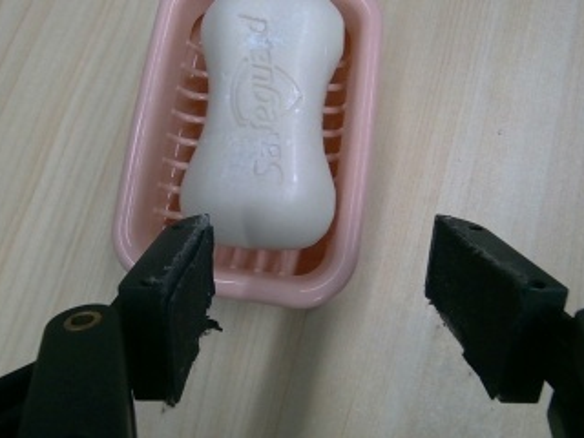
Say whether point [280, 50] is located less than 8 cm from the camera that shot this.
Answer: no
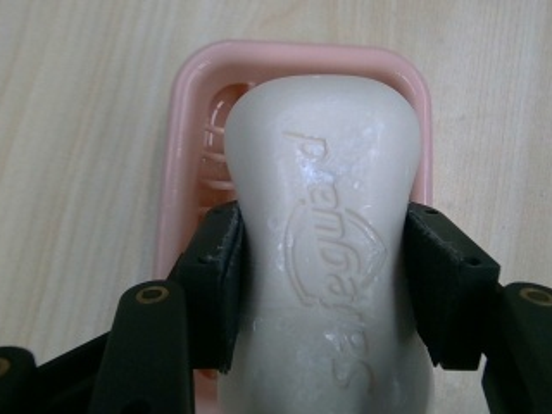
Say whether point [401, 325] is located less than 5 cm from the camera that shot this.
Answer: no
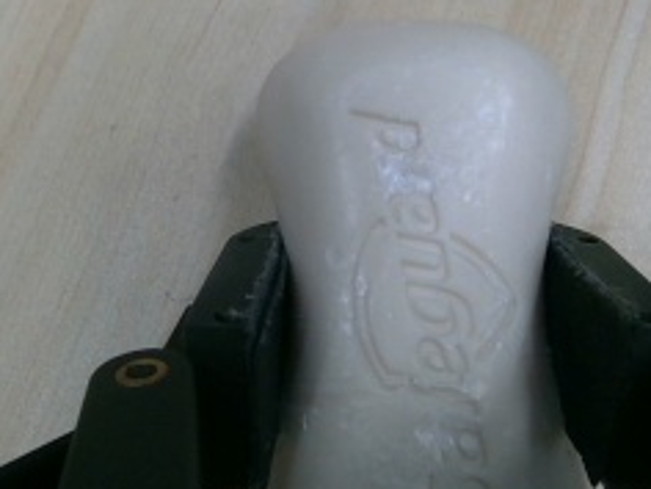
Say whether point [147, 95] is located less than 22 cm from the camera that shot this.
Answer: yes
